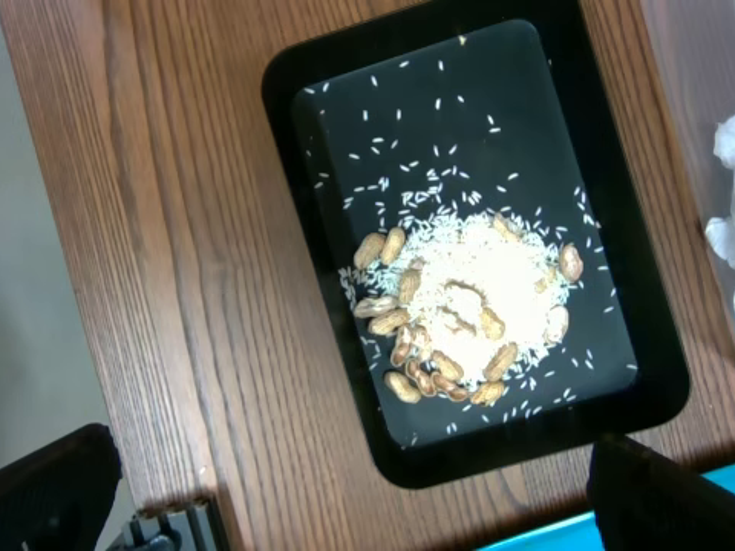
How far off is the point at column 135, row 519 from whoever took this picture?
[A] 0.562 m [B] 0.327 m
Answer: [B]
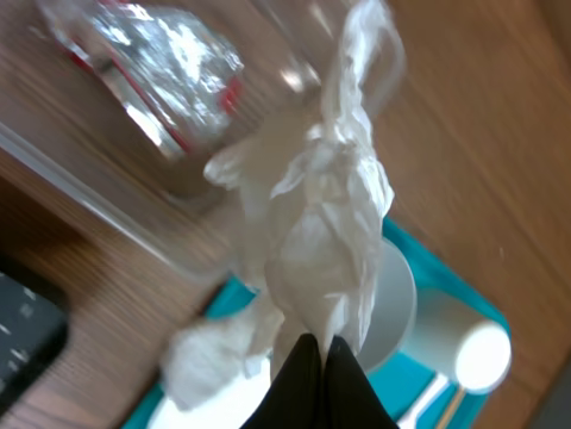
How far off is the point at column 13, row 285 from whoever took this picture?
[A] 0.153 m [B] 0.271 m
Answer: [B]
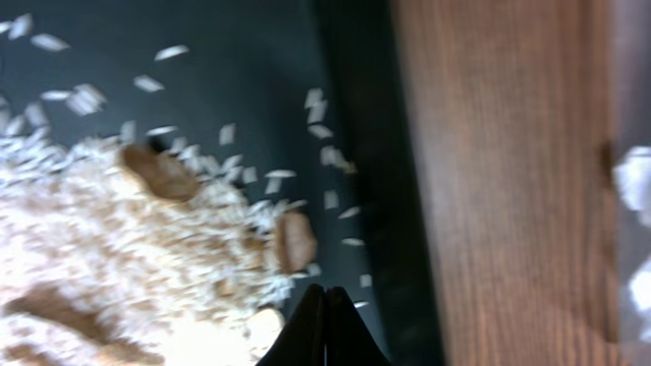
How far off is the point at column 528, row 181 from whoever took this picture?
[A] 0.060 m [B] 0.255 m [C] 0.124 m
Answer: [C]
